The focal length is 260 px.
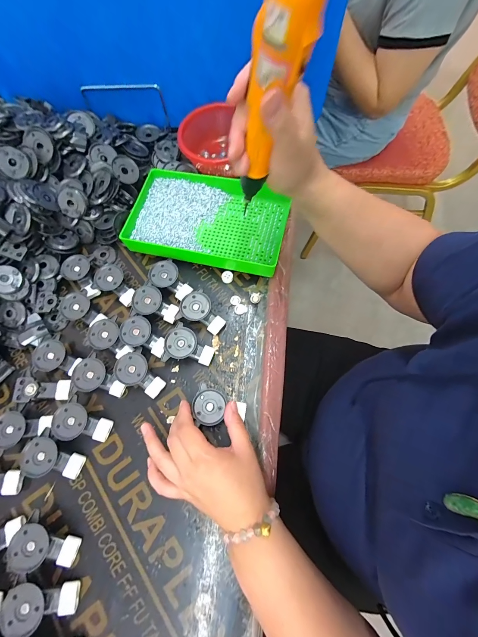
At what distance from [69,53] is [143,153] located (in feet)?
0.612

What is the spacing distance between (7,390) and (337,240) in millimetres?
506

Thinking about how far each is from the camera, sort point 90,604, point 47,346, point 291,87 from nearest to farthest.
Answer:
point 291,87
point 90,604
point 47,346

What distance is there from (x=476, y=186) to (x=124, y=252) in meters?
1.991

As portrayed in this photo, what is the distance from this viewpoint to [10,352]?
37.6cm

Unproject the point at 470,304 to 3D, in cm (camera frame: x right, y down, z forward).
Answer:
(19.1, -1.0, 22.7)

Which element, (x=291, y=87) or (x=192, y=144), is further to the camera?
(x=192, y=144)

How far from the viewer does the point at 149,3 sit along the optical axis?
0.405m

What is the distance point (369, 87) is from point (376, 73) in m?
0.024

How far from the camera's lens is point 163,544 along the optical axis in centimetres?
28.6

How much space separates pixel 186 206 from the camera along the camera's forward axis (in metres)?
0.442

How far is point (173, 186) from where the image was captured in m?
0.455

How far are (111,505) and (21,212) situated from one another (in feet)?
1.376

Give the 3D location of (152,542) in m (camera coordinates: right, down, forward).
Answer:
(-0.101, 0.259, 0.286)

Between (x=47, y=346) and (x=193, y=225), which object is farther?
(x=193, y=225)

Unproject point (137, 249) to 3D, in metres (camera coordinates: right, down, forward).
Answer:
(-0.162, -0.107, 0.418)

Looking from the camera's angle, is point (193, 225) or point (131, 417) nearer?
point (131, 417)

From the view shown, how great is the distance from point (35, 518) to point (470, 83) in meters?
1.457

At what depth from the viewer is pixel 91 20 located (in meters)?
0.423

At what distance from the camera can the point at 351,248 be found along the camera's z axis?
0.366 meters

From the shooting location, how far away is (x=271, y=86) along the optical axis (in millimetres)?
221

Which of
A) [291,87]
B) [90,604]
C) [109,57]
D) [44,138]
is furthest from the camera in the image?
[109,57]

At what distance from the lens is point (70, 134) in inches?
16.15
